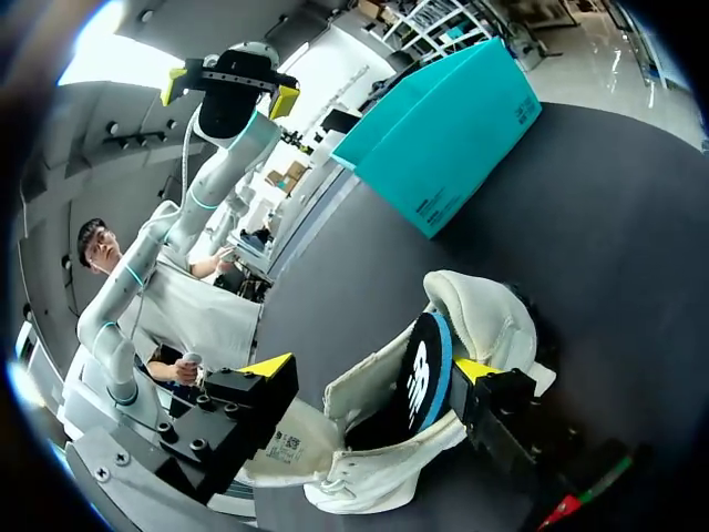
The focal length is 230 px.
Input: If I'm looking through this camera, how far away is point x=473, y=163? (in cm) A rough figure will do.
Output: 26 centimetres.
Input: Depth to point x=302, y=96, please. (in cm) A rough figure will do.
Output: 333 centimetres.
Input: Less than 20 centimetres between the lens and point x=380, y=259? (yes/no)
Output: No.
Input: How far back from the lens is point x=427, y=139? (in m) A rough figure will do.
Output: 0.23 metres.
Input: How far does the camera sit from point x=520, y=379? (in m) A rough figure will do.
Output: 0.07 metres.
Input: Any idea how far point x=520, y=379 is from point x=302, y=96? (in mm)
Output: 4874 millimetres.
